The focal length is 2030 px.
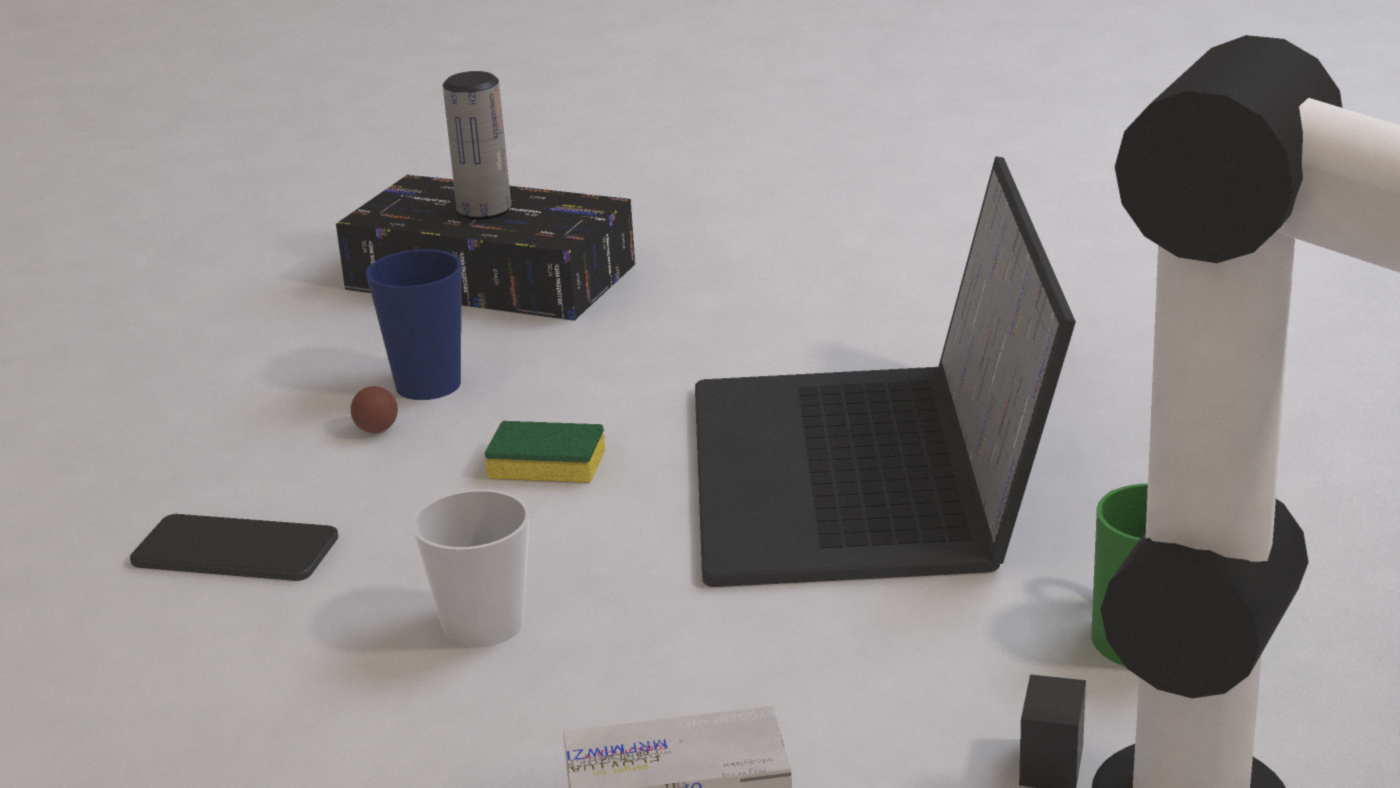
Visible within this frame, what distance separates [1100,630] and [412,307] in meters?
0.66

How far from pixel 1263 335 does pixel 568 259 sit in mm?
949

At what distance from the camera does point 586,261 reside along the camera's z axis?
1.91m

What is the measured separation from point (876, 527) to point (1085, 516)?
0.533 ft

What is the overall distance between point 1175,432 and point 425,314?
2.719 feet

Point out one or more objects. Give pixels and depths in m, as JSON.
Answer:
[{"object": "ball", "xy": [374, 409], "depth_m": 1.699}, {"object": "can", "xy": [477, 144], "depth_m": 1.915}]

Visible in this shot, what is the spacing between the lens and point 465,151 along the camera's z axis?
1.92 meters

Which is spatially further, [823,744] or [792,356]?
[792,356]

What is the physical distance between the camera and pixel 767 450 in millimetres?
1636

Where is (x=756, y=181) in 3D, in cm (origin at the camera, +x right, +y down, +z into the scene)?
(6.1, -23.0, 220.5)

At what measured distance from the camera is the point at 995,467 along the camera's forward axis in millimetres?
1505

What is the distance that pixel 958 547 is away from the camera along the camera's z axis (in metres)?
1.49

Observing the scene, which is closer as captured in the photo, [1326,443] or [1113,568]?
[1113,568]

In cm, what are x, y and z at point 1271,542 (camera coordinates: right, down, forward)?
(31.0, 8.1, 110.3)

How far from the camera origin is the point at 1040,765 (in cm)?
124.7

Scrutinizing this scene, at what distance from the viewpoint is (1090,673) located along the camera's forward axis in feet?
4.46

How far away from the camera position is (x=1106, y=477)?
1593 millimetres

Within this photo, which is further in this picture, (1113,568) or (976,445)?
(976,445)
